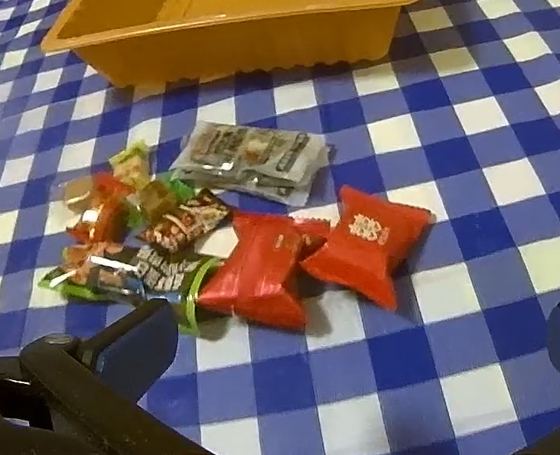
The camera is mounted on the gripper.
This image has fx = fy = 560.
How far is the surface at (323, 433) from me, looking through this camera in centimetres? Just the number. 23.5
camera to the surface at (552, 13) distance pls
In centimetres, please. Just the number. 36.8
How far away does the surface at (486, 133) sit from the point where this was shot in centimetres? Just the number. 31.5
Depth-wise, which is further back, the surface at (380, 290) or the surface at (518, 129)? surface at (518, 129)
Which is nearer to the camera, would you say: the surface at (128, 57) or the surface at (151, 411)? surface at (151, 411)
The surface at (151, 411) and the surface at (552, 13): distance in centimetres? Just the number. 37.6
Calculate the distance from the surface at (323, 433) to the surface at (486, 133). In centimetres, please. Just the number. 19.3
